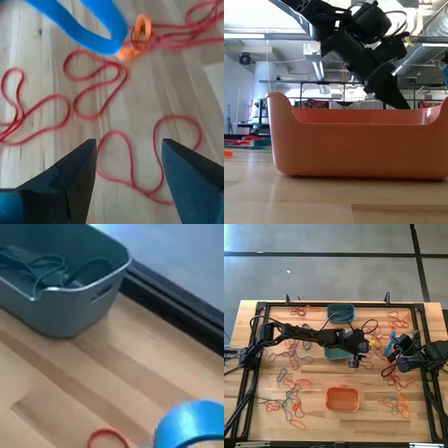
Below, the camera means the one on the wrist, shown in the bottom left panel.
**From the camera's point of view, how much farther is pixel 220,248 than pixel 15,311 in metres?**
~2.103 metres

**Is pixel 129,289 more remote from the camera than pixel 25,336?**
yes

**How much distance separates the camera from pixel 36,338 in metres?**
~0.392 metres

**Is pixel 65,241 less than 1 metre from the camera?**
yes

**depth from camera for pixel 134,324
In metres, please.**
~0.430 metres

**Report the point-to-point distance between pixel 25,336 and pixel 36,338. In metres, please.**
~0.009 metres

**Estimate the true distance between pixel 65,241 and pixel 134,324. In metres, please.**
~0.106 metres

